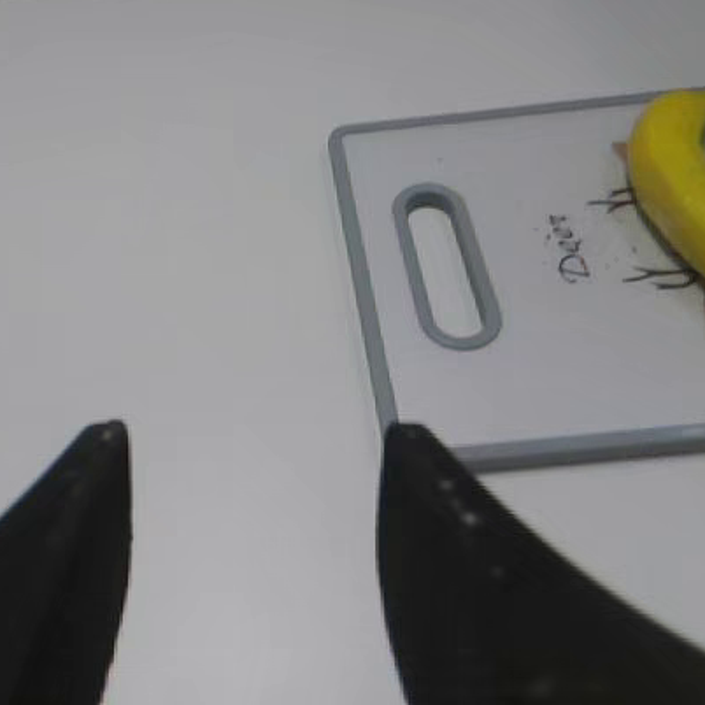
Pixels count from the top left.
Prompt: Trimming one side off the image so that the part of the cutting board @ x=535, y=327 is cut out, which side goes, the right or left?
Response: right

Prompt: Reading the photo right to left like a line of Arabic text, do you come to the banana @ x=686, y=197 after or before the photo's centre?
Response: before

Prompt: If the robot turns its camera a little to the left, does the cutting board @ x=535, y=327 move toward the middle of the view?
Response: no

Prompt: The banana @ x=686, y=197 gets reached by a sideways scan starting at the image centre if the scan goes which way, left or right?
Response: right

